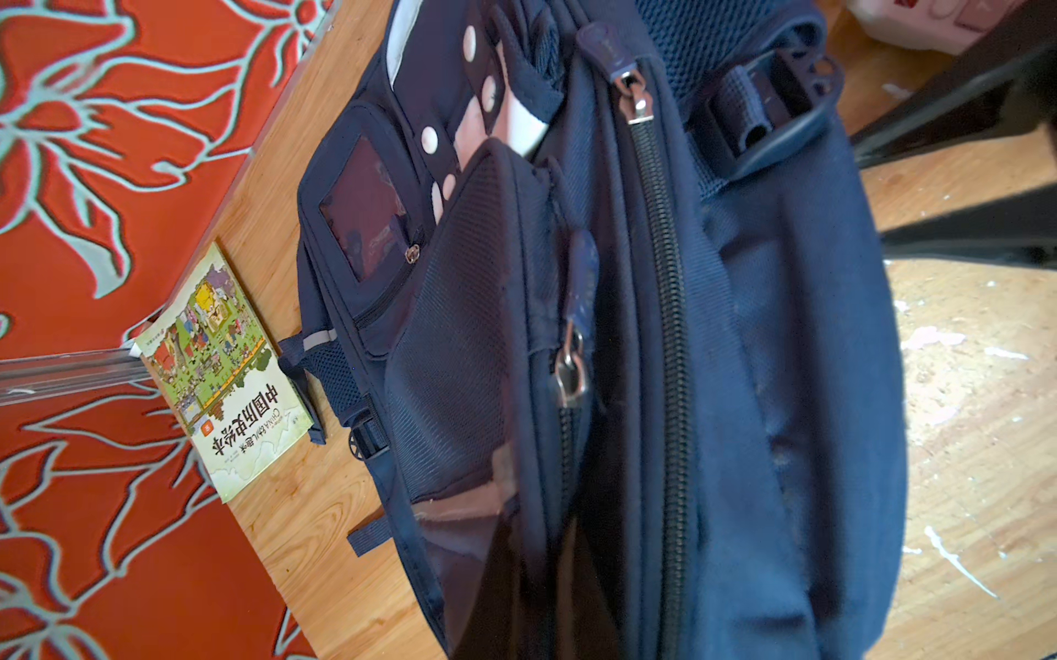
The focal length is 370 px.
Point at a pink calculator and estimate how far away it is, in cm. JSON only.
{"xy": [944, 26], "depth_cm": 20.3}
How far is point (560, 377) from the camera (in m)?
0.09
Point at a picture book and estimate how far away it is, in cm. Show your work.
Position in the image: (211, 358)
Edges: (176, 296), (270, 463)
Apparent size = √((270 − 176)² + (463 − 296)²) = 192 px
Physical size ≈ 23.2 cm
Depth = focal length × physical size ÷ apparent size = 370 × 23.2 ÷ 192 = 44.7 cm
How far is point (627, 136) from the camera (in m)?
0.11
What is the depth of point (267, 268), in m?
0.42
